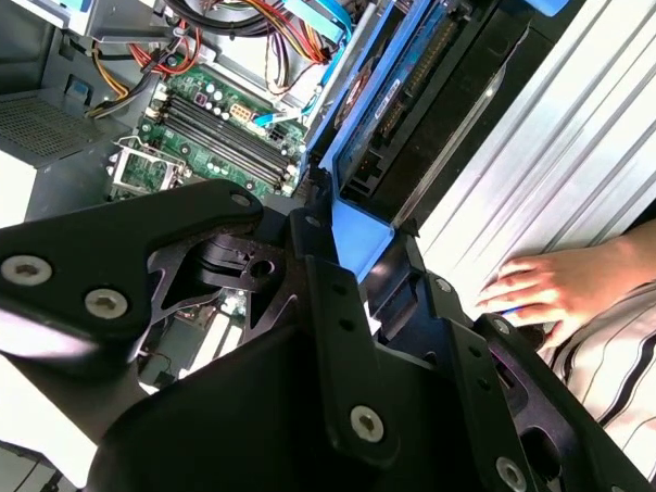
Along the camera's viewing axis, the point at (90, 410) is 0.06 metres out.
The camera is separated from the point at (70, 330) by 0.06 metres.
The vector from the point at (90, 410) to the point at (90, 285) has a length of 0.02 metres.
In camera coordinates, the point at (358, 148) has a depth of 0.15 metres.
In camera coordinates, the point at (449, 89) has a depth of 0.13 metres.
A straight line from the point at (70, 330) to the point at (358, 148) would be 0.11 metres long.
